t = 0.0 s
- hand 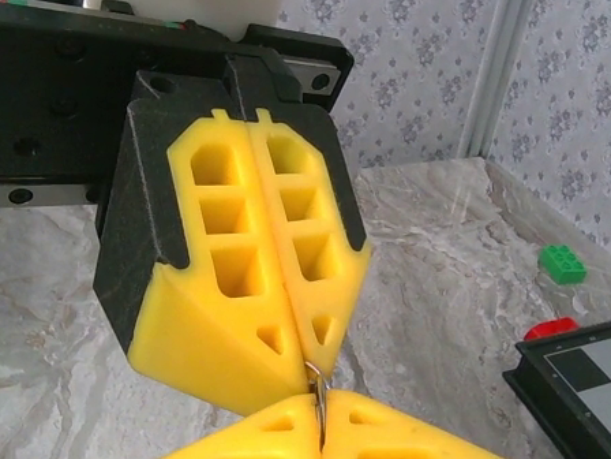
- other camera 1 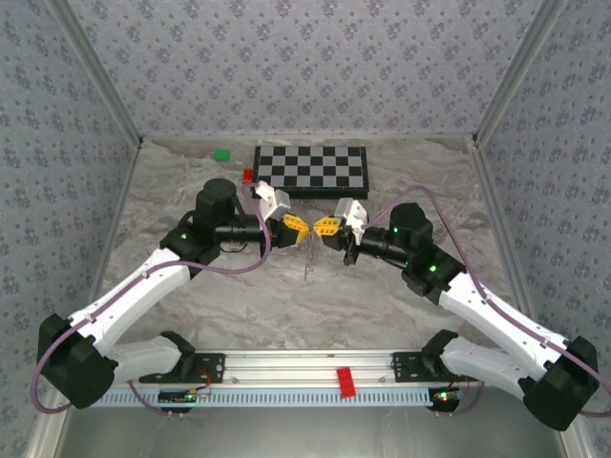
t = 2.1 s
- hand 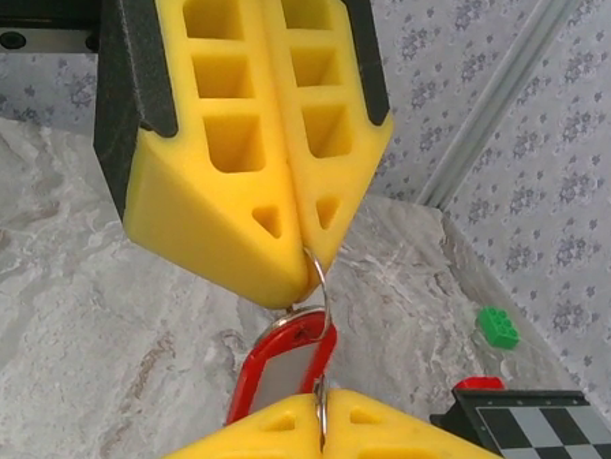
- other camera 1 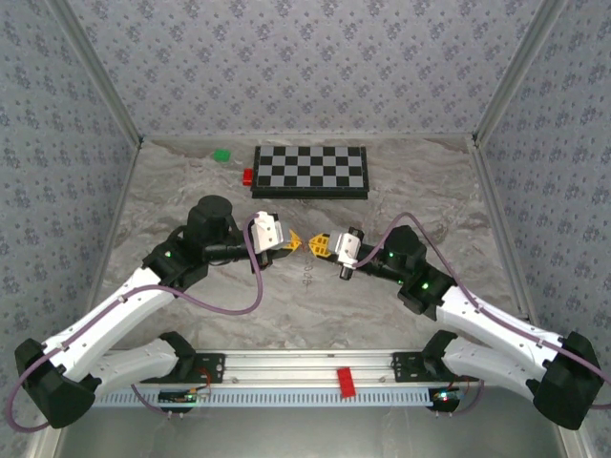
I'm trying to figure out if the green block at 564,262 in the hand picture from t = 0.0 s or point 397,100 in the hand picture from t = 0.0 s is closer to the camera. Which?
I'd say the green block at 564,262 in the hand picture from t = 0.0 s.
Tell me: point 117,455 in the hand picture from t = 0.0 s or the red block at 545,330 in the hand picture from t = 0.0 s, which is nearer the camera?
It looks like point 117,455 in the hand picture from t = 0.0 s is nearer.
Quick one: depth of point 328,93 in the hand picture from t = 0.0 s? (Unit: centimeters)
Point 328,93 in the hand picture from t = 0.0 s sits about 17.0 cm away.
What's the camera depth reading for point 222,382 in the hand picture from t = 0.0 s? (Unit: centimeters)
I'd estimate 10.8 cm.
